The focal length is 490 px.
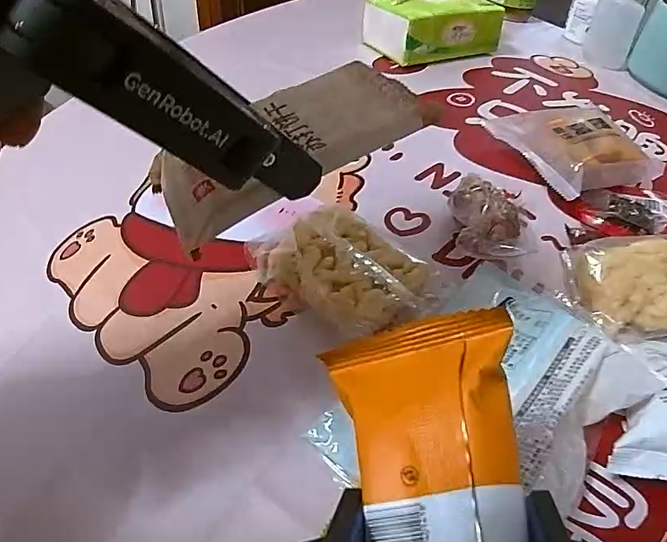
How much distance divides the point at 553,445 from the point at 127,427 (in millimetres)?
218

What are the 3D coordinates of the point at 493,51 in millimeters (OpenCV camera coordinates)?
(174, -275, 520)

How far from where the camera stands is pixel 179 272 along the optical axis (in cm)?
30.9

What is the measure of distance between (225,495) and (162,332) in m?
0.109

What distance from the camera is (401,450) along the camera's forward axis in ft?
0.347

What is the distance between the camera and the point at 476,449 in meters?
0.100

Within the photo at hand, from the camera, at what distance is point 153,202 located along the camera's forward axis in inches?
14.21

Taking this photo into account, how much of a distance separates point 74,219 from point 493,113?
37.9cm

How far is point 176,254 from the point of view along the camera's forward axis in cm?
32.0

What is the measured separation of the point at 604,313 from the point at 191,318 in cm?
24.2

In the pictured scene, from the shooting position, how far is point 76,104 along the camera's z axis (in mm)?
513

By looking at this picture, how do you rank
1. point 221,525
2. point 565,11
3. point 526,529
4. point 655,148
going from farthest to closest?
point 565,11 > point 655,148 > point 221,525 > point 526,529

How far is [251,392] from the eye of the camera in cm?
24.8

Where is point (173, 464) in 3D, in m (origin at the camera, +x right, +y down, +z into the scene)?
(-0.086, 0.093, 0.225)

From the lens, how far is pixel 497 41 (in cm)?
50.7

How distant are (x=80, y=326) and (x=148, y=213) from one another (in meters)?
0.103

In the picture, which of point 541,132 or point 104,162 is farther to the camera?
point 104,162

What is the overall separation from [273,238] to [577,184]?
0.694 feet

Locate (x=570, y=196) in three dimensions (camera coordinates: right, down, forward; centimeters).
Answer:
(16.3, -5.9, 31.1)

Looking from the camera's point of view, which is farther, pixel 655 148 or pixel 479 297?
pixel 655 148

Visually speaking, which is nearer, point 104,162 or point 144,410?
point 144,410

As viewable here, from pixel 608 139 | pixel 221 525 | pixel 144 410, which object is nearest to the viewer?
pixel 221 525

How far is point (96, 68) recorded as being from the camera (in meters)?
0.087
